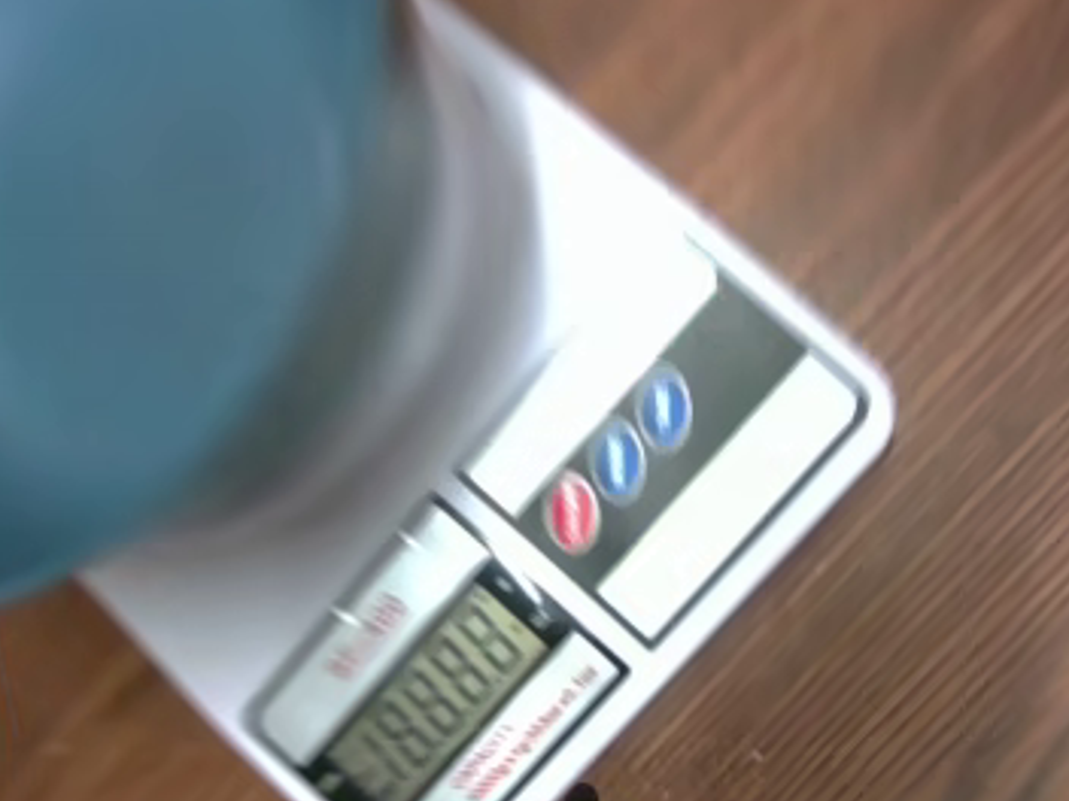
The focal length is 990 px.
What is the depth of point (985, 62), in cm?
20.7
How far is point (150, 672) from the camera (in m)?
0.249
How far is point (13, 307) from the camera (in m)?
0.214
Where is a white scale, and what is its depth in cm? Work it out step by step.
Position in the image: (420, 629)
Endpoints: (207, 713), (667, 188)
Span in pixels = √((667 − 207)² + (713 − 188)²) = 698 px
True span ≈ 15.1 cm
Distance = focal length × true span / span in pixels = 990 × 15.1 / 698 = 21.4 cm
